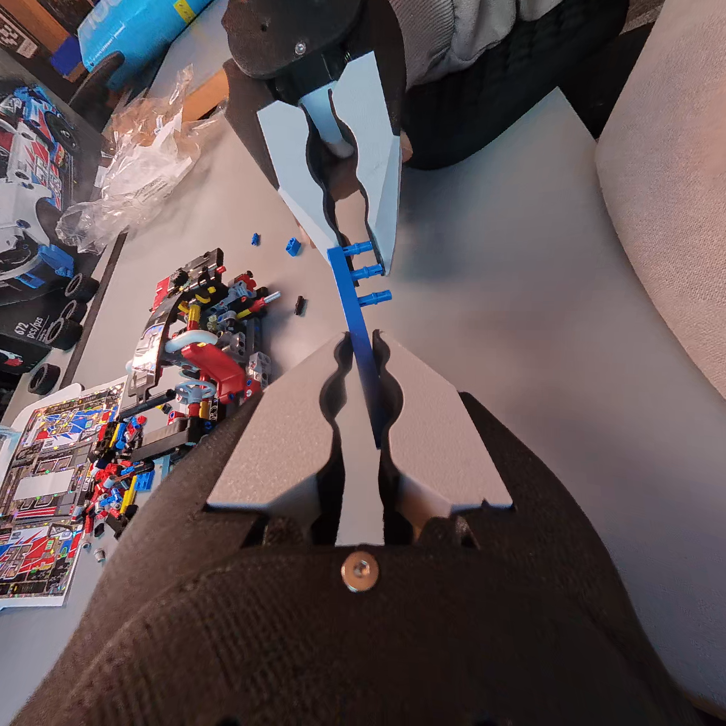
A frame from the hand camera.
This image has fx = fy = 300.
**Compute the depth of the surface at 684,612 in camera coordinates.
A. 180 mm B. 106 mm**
B

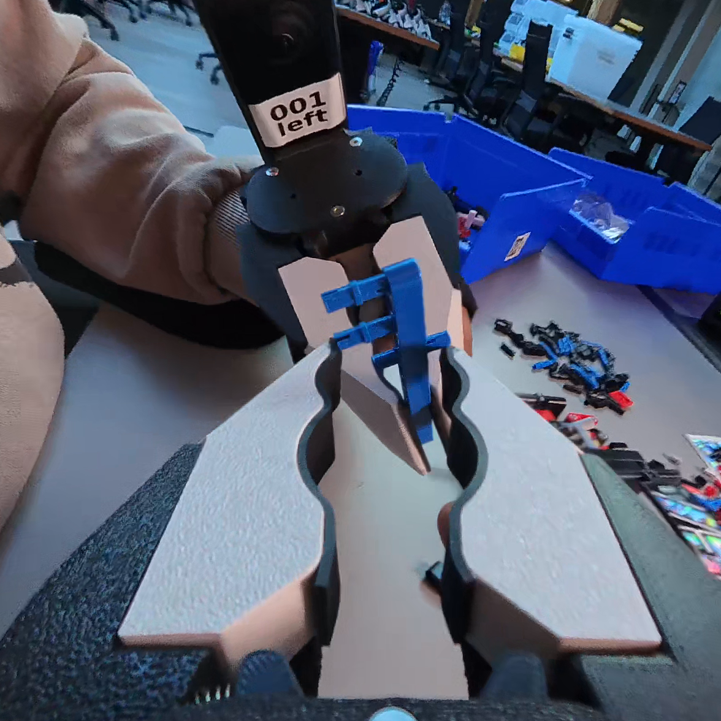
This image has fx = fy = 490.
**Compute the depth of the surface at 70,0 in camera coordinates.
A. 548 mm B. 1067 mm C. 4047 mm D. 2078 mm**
C

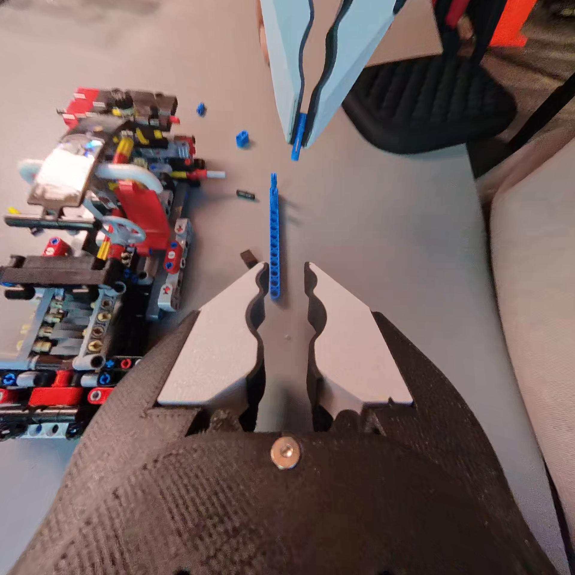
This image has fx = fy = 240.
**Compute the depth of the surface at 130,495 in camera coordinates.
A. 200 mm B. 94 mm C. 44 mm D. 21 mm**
C

